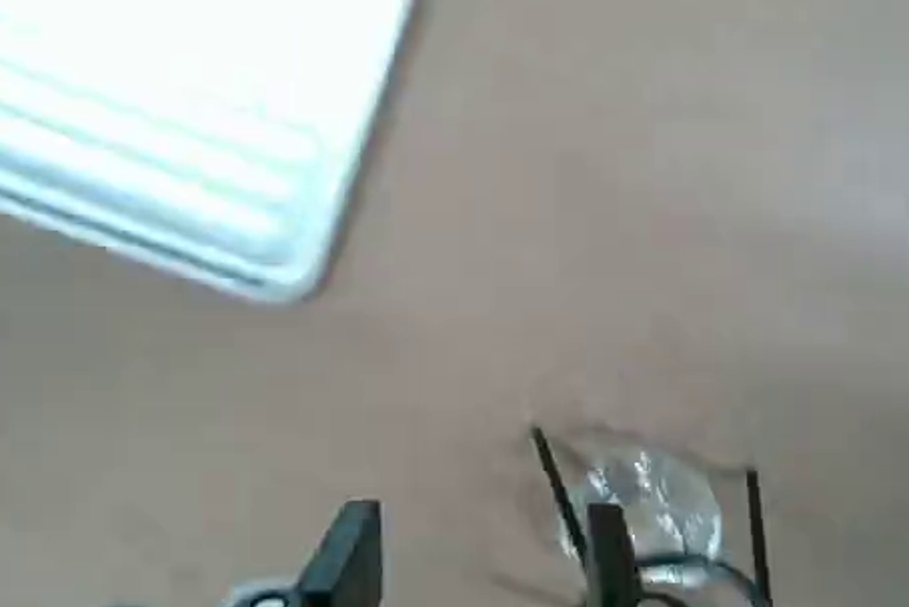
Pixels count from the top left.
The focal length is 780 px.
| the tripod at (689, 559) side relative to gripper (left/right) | right |
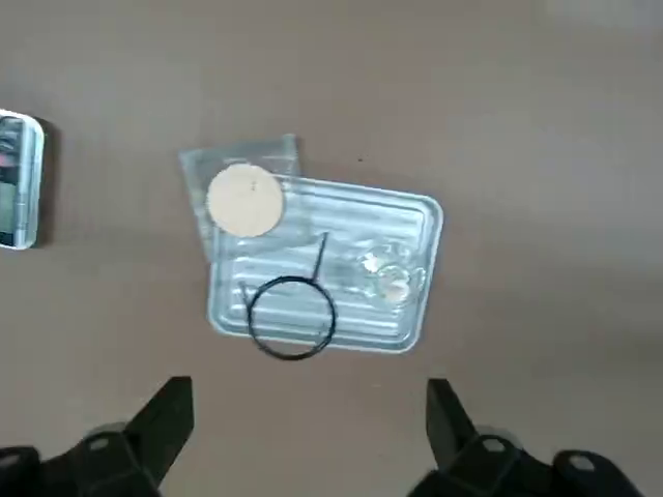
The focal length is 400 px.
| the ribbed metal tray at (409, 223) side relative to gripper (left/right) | right |
